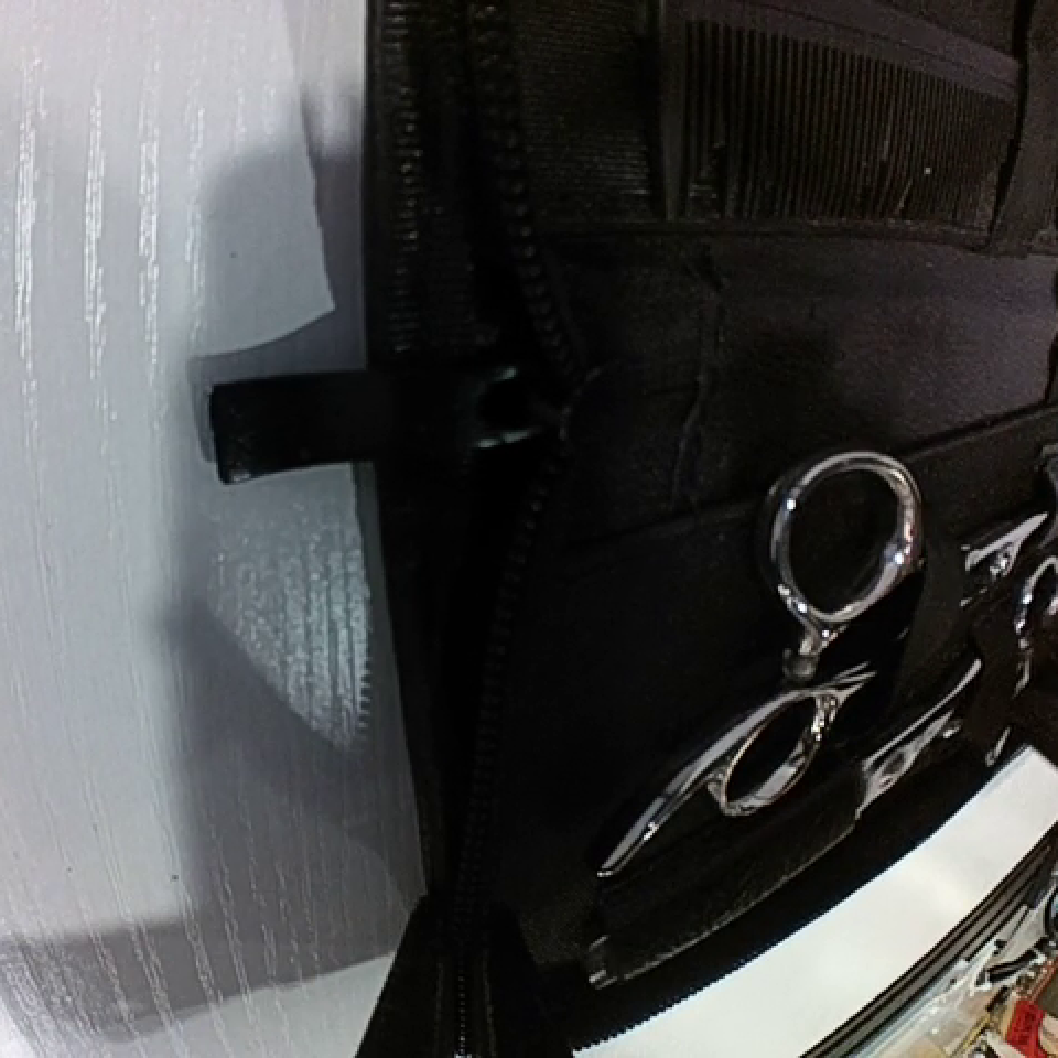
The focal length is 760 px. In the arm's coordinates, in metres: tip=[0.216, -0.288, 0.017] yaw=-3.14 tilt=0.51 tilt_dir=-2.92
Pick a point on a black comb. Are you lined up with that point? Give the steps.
Black comb: at (838, 122)
Going straight down, the gripper lands at: (440, 917)
Offset right in the image ≈ 0.042 m
Offset up in the image ≈ 0.101 m
Image right, in the arm's axes = (cos(yaw), sin(yaw)) = (cos(-3.14), sin(-3.14)) = (-1.000, -0.002)
Image up, in the arm's axes = (-sin(yaw), cos(yaw)) = (0.002, -1.000)
Move = offset right · image right + offset up · image up = 0.042 · (-1.000, -0.002) + 0.101 · (0.002, -1.000) = (-0.042, -0.101) m
Target = tip + move = (0.216, -0.288) + (-0.042, -0.101) = (0.174, -0.389) m
Distance to move = √((-0.042)² + (-0.101)²) = 0.109 m
Lined up (within 0.02 m)? 0.109 ≥ 0.02, so no
